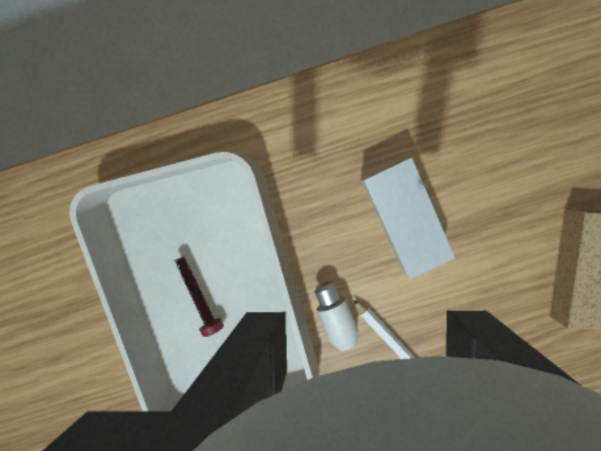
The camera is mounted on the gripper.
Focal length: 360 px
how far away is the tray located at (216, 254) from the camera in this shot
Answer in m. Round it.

0.25 metres

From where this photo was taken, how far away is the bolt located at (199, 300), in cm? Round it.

24 centimetres

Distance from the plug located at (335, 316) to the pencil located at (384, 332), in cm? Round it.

4 centimetres

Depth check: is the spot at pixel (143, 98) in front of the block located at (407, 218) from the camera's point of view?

no

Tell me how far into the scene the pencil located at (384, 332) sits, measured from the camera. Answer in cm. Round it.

24 centimetres

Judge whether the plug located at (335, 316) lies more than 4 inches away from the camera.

yes

